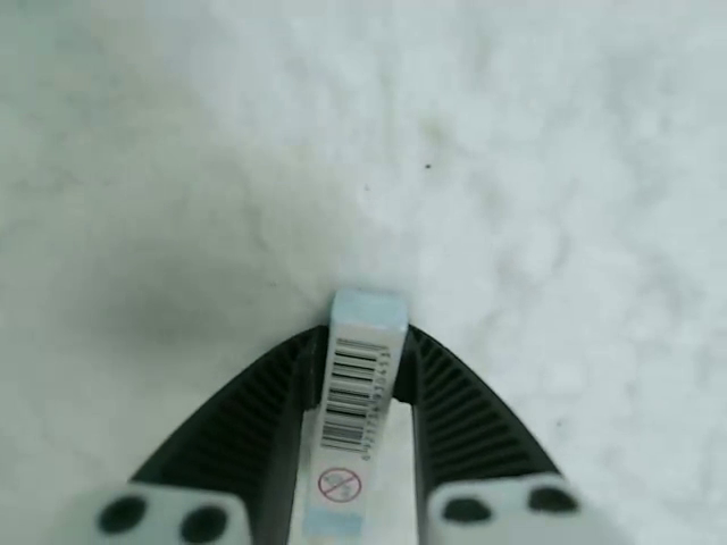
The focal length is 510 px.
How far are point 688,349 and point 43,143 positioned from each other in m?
0.192

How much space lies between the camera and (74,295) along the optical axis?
144 mm

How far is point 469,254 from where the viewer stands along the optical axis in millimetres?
141

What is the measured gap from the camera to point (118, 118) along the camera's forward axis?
5.09 inches

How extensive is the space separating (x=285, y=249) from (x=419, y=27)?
64mm

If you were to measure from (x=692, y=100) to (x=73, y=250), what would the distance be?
0.538ft

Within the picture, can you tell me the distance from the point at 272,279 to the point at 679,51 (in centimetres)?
11.5

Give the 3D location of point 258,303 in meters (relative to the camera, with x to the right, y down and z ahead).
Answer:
(-0.033, 0.009, 0.143)

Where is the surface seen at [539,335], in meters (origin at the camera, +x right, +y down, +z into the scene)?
(0.049, 0.019, 0.153)

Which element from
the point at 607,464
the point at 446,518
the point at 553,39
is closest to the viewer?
the point at 446,518

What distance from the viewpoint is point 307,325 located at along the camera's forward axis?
0.480ft

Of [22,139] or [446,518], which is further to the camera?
[22,139]

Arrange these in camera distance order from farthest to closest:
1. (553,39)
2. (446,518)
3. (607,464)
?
1. (607,464)
2. (553,39)
3. (446,518)

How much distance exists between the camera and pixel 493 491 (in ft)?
0.261

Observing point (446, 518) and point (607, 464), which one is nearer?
point (446, 518)

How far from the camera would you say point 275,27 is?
0.398ft

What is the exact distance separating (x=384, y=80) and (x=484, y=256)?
0.176ft

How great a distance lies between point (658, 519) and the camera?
17.7 centimetres

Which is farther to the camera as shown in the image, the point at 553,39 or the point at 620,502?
the point at 620,502

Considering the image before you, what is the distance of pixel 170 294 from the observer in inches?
5.62

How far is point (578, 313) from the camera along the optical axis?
149 mm

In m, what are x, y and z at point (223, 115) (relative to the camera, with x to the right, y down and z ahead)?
(-0.038, -0.039, 0.128)

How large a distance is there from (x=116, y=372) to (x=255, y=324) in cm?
4.5
